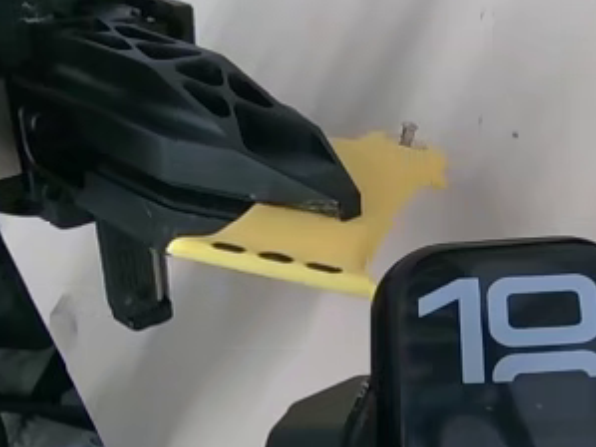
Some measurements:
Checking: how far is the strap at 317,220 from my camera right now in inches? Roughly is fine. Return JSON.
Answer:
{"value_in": 6}
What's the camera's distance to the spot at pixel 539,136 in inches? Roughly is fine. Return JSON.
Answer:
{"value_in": 8}
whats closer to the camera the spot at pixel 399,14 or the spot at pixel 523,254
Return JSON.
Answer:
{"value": "spot at pixel 523,254"}
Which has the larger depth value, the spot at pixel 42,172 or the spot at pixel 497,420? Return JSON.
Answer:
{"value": "spot at pixel 42,172"}
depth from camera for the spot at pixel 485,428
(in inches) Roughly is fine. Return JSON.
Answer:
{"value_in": 3}
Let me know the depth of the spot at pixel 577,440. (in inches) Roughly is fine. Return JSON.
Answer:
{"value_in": 3}
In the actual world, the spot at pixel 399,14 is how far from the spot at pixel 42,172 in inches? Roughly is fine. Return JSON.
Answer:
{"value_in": 6}
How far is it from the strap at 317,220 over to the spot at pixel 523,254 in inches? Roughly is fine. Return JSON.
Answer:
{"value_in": 2}
